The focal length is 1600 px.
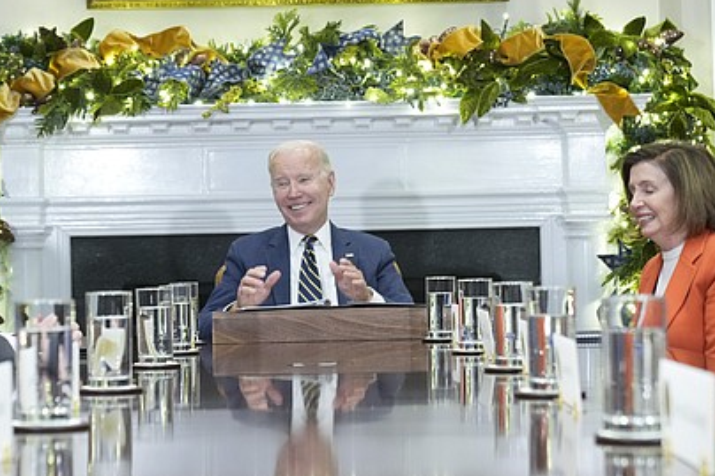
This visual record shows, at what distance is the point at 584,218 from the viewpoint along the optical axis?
617 cm

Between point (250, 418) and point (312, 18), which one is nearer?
point (250, 418)

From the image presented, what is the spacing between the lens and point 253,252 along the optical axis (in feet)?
16.3

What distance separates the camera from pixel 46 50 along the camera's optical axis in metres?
6.14

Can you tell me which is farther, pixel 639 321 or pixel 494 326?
pixel 494 326

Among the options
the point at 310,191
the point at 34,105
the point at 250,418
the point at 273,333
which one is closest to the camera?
the point at 250,418

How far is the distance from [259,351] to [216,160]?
110 inches

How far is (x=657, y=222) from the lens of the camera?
3.97 meters

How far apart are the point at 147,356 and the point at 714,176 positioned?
153 centimetres

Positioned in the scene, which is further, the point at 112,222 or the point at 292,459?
the point at 112,222

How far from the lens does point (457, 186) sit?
6.24 meters

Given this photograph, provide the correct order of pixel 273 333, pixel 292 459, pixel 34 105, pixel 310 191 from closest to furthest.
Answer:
1. pixel 292 459
2. pixel 273 333
3. pixel 310 191
4. pixel 34 105

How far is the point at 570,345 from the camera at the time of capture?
2226mm

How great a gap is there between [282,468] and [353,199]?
459cm

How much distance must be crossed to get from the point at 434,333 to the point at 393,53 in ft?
8.60

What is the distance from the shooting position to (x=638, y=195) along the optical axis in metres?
4.00

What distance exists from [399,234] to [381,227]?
0.08 metres

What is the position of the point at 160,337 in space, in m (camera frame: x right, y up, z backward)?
(-0.40, -0.20, -3.24)

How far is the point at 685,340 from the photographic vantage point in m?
3.64

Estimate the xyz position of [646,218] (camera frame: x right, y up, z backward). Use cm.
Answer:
(71, 5, -399)

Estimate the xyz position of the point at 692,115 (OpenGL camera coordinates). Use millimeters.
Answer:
(1264, 461, -6088)

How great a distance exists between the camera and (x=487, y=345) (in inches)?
120

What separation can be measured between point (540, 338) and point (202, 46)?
4.15 meters
